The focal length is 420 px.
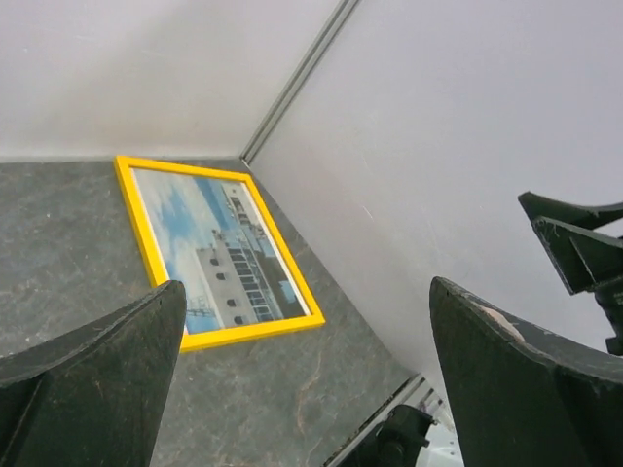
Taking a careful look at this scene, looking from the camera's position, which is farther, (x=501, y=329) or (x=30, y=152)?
(x=30, y=152)

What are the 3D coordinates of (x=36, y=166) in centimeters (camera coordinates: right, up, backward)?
(-48.6, 11.8, -73.9)

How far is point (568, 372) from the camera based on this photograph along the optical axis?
70 mm

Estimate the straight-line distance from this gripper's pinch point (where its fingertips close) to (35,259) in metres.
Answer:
0.63

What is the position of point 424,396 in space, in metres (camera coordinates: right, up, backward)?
(0.254, -0.365, -0.937)

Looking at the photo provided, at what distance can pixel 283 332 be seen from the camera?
82.1 cm

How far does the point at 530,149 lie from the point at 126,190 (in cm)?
76.9

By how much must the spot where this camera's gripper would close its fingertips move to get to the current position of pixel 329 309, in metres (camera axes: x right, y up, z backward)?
(0.042, -0.152, -0.796)

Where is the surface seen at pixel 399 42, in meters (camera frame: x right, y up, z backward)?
(0.188, 0.408, -0.894)

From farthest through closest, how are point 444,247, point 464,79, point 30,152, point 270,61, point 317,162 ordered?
point 317,162 → point 270,61 → point 444,247 → point 464,79 → point 30,152

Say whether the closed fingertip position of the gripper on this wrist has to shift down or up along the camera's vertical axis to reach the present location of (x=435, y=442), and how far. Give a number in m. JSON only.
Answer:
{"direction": "down", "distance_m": 0.291}

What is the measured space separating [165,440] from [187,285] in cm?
26.9

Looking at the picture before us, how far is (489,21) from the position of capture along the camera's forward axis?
0.79 metres

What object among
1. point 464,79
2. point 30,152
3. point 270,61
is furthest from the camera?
point 270,61

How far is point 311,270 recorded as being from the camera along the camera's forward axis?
1.00m

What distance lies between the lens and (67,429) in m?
0.08

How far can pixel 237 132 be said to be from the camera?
1.09 metres

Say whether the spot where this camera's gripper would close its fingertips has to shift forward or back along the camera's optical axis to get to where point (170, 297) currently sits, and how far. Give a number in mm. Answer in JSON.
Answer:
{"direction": "back", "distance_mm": 18}

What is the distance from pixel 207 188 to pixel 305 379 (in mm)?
486

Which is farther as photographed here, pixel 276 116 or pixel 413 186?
pixel 276 116

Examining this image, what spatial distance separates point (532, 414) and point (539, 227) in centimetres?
37.6

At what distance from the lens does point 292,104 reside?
42.49 inches

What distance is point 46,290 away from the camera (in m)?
0.61

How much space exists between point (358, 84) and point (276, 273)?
470mm

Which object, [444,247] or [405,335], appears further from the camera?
[405,335]

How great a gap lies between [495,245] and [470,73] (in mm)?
343

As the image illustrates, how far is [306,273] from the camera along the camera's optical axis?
98.6 centimetres
